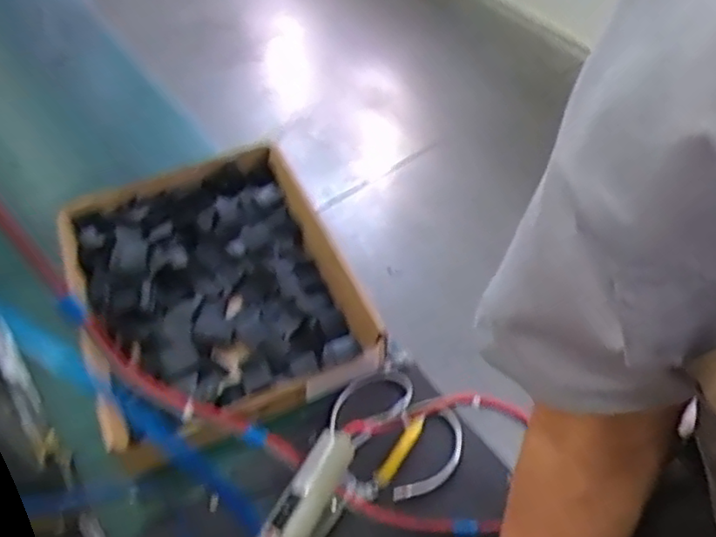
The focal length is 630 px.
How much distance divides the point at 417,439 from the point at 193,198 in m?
0.381

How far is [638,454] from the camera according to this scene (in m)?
0.348

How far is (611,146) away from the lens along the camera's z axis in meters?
0.175

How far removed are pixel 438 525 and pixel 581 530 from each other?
6.92 inches

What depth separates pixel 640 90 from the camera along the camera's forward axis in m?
0.166

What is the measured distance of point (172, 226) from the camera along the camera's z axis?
692mm

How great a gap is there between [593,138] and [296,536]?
0.386 m

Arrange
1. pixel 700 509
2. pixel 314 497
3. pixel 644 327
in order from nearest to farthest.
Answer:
pixel 644 327, pixel 700 509, pixel 314 497

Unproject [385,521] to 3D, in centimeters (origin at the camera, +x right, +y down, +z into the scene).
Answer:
(2.2, 20.3, 50.6)

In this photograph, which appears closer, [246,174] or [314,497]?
[314,497]

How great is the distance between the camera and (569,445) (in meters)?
0.355

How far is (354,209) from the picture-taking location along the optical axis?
6.308 feet

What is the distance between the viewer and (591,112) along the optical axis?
0.185 metres

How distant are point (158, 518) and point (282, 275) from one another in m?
0.258

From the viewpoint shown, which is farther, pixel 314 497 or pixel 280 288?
pixel 280 288

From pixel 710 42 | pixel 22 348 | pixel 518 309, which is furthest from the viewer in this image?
pixel 22 348

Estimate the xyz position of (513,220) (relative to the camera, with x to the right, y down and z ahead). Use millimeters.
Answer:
(512, -156, 2077)

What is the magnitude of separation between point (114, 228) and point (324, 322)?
263 millimetres

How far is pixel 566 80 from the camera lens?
234.2 cm

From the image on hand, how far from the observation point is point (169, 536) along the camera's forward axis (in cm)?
51.4

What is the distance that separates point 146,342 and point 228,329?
0.082m

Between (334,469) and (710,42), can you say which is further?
(334,469)

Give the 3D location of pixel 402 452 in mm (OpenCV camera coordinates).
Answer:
(38, 156, 537)
